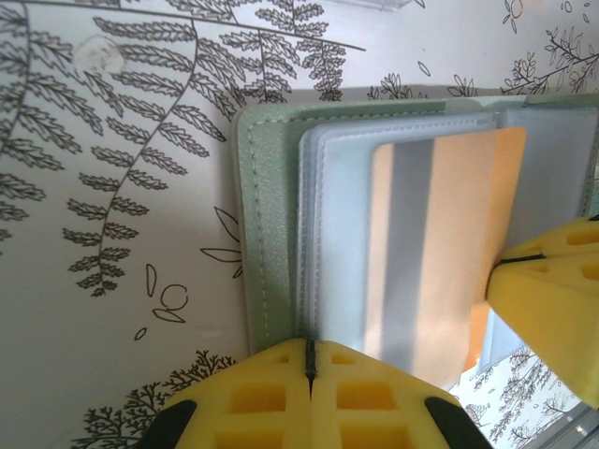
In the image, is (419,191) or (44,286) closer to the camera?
(44,286)

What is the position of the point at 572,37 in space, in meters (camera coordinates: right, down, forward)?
(0.098, -0.068, 0.131)

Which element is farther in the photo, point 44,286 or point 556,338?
point 556,338

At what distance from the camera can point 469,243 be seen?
10.7 cm

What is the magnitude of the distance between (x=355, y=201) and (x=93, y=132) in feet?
0.173

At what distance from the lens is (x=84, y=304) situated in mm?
68

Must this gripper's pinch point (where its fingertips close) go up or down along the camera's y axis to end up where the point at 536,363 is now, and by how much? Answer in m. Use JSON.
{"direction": "down", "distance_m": 0.037}

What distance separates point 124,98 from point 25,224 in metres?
0.027

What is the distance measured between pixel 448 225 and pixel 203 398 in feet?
0.244

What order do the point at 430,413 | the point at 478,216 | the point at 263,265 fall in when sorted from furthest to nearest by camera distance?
the point at 478,216 → the point at 263,265 → the point at 430,413

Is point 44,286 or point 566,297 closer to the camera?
point 44,286

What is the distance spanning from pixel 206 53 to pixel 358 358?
0.227ft

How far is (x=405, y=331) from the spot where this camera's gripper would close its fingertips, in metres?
0.030

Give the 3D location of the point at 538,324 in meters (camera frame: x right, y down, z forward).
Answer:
(0.067, 0.028, 0.103)

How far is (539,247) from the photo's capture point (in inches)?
4.58

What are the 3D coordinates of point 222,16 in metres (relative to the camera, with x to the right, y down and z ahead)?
(-0.015, -0.040, 0.069)

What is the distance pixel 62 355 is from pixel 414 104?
0.314ft

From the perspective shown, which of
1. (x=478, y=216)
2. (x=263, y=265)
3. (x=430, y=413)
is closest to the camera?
(x=430, y=413)

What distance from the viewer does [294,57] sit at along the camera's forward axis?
7.8 cm

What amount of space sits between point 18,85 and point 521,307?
0.129 meters

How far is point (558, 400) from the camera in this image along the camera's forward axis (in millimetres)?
215

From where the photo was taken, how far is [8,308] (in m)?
0.062

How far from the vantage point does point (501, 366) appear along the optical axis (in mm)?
165

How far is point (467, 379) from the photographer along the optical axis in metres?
0.148

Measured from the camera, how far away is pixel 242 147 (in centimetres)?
7.3

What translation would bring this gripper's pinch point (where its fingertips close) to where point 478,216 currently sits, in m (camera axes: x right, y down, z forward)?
(0.049, -0.037, 0.012)

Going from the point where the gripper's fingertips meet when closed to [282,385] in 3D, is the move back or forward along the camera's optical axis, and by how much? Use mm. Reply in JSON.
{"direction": "back", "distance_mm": 24}
